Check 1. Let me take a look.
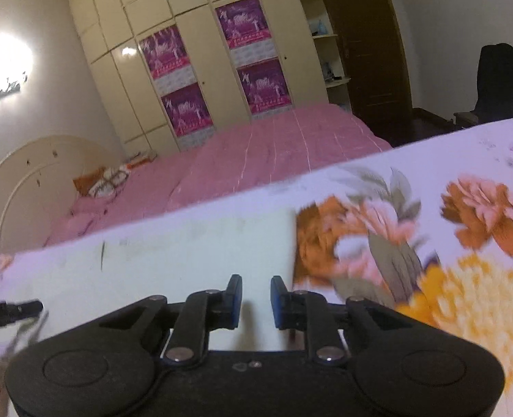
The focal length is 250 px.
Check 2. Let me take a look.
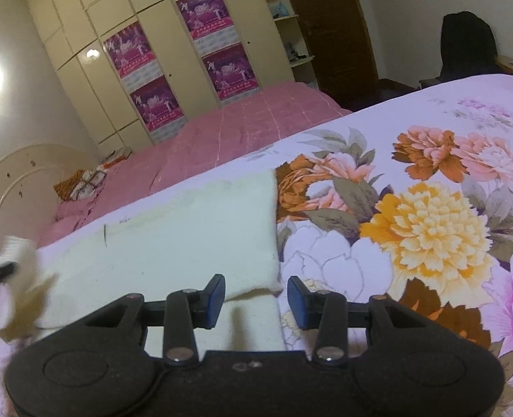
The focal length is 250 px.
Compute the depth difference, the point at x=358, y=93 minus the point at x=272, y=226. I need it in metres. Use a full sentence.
Behind the point at x=272, y=226, at a greater camera distance, sits the point at x=358, y=93, by 2.29 meters.

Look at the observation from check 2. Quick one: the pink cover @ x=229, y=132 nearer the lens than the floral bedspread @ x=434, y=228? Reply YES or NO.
NO

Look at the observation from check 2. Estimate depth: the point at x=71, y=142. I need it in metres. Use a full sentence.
The depth of the point at x=71, y=142 is 1.74 meters.

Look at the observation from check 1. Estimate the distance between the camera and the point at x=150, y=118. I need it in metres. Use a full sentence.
The camera sees the point at x=150, y=118 at a depth of 2.11 meters.

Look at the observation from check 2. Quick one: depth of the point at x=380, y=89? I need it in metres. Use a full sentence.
The point at x=380, y=89 appears at a camera distance of 2.51 meters.

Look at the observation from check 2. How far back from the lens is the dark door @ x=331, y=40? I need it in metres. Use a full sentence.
The range from the camera to the dark door @ x=331, y=40 is 2.23 meters.

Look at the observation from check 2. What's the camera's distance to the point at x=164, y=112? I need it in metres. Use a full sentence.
The z-distance from the camera to the point at x=164, y=112 is 2.10 meters.

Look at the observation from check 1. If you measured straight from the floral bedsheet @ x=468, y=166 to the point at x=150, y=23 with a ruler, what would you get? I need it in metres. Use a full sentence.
distance from the floral bedsheet @ x=468, y=166 to the point at x=150, y=23 is roughly 2.37 meters

